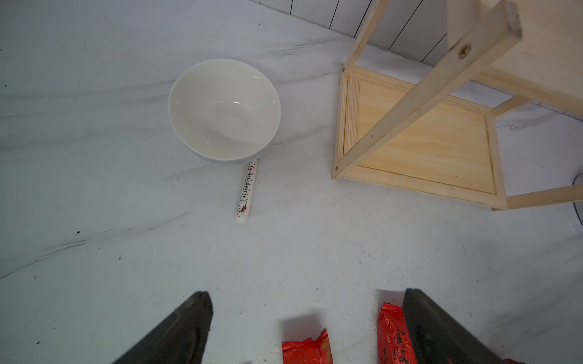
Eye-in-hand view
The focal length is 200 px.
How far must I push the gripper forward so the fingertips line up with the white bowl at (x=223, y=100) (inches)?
8.9 in
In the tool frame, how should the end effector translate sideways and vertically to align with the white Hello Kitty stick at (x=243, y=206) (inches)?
2.8 in to the left, 2.1 in down
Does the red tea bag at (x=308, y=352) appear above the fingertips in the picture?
no
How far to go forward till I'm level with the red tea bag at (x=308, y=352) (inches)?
2.3 in
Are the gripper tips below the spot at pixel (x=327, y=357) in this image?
no
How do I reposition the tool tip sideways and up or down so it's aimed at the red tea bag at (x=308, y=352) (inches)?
0.3 in to the right, 6.6 in down
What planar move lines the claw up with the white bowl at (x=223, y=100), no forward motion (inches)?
4.0 in to the left, 2.3 in up
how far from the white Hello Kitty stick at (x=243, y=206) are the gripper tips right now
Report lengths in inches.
7.0 in
